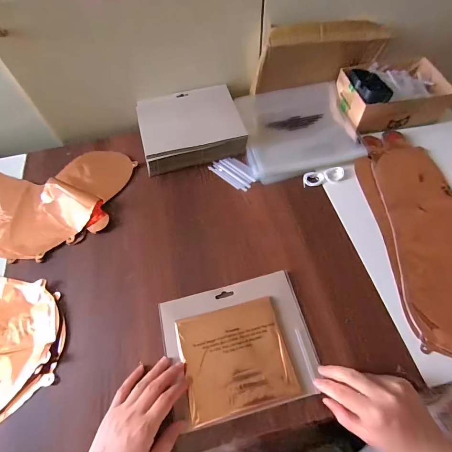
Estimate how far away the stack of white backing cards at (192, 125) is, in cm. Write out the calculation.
Edges: (141, 140), (242, 119)
True size ≈ 21.0 cm
Size in the image = √((242 - 141)² + (140 - 119)²) = 103 px
Focal length ≈ 280 px
Depth = focal length × true size / size in the image = 280 × 21.0 / 103 = 57.1 cm
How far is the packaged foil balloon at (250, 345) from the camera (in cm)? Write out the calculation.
Edges: (167, 356), (303, 315)
True size ≈ 19.4 cm
Size in the image = √((303 - 167)² + (356 - 315)²) = 142 px
Depth = focal length × true size / size in the image = 280 × 19.4 / 142 = 38.3 cm
